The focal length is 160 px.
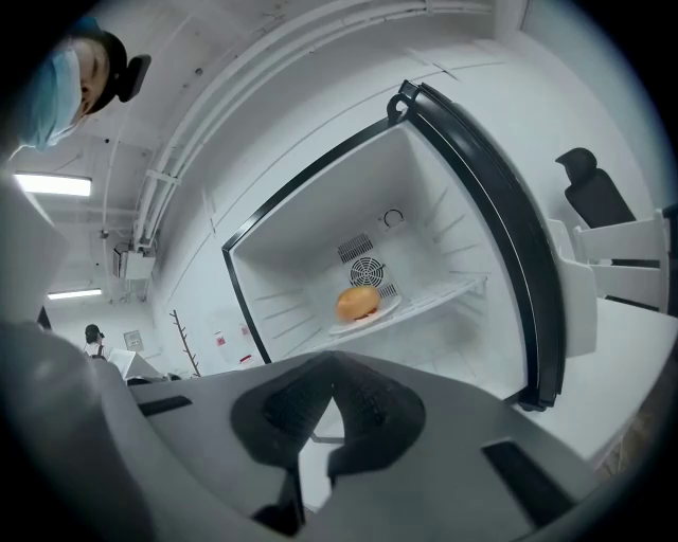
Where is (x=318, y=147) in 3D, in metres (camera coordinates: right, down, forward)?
(-0.117, -0.813, 0.890)

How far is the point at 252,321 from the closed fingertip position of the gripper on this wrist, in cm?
21.9

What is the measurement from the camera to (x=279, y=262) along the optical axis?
1.303ft

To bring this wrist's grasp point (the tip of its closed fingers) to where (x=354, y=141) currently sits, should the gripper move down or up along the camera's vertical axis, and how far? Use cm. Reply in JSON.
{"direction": "up", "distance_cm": 23.6}

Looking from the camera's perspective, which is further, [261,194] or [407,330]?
[261,194]

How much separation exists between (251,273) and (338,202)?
224 millimetres

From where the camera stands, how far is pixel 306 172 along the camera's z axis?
21.4 centimetres

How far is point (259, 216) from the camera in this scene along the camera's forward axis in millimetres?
248

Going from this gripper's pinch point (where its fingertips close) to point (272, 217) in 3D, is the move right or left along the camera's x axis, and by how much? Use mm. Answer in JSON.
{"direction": "left", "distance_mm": 99}

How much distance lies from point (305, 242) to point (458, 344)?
45.2cm

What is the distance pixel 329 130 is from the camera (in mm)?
857

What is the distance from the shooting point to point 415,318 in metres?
0.36

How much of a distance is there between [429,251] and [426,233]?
43mm

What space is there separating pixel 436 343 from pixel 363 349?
18.9 cm

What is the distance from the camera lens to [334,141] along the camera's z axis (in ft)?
2.79

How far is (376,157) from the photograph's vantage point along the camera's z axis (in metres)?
0.21

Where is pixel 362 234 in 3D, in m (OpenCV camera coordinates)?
(0.067, -0.096, 0.399)

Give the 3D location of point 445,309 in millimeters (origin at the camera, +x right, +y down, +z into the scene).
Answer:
(260, 90, 335)

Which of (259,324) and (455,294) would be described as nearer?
(455,294)

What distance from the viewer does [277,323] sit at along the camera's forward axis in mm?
303

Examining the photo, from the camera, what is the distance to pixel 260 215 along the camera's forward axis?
247 mm

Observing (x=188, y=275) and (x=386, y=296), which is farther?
(x=188, y=275)

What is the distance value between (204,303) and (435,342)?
1913mm

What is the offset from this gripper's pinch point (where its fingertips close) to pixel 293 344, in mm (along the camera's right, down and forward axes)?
(-82, 99, 206)

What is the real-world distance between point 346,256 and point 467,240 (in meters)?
0.28

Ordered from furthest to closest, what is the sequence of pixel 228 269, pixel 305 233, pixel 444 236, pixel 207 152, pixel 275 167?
pixel 207 152 > pixel 275 167 > pixel 305 233 > pixel 228 269 > pixel 444 236

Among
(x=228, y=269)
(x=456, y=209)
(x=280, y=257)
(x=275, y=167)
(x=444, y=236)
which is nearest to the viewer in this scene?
(x=456, y=209)
